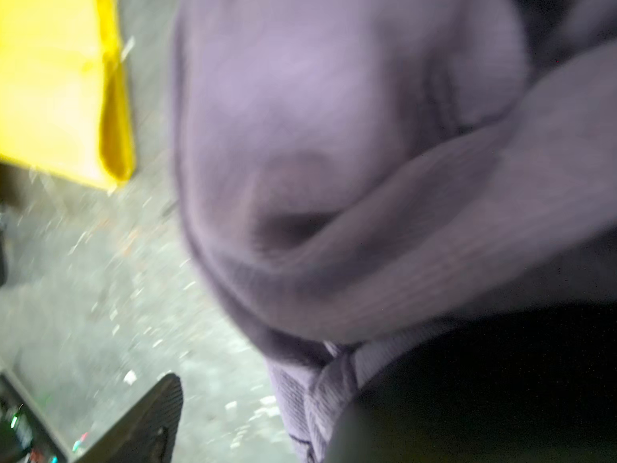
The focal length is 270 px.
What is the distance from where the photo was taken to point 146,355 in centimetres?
18.5

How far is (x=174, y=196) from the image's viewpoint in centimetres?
13.6

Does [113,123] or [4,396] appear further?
[4,396]

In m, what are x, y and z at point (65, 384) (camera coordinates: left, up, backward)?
(0.265, -0.156, -0.273)

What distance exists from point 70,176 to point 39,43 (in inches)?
3.00

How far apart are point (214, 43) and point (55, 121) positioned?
0.139 meters

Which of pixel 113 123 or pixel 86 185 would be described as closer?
pixel 113 123

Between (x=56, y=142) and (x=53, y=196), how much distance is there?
5.7 centimetres

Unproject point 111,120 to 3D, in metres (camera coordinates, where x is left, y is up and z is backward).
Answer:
(0.109, 0.057, -0.142)

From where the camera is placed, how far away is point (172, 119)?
0.410 ft

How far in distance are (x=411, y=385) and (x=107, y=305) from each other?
22.3 centimetres

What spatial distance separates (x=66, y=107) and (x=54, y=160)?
0.131 ft

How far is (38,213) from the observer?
0.220 m

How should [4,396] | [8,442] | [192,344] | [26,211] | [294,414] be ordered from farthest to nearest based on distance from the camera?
1. [4,396]
2. [8,442]
3. [26,211]
4. [192,344]
5. [294,414]

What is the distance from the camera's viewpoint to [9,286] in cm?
29.5

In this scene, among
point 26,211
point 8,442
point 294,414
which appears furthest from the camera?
point 8,442

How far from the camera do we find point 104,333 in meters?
0.208

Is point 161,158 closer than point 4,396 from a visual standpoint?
Yes

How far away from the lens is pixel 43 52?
6.17 inches

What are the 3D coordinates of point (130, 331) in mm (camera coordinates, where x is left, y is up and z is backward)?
(132, -69, -189)

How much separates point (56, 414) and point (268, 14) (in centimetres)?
46.2

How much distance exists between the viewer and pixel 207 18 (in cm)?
10.4

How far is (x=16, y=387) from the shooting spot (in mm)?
372
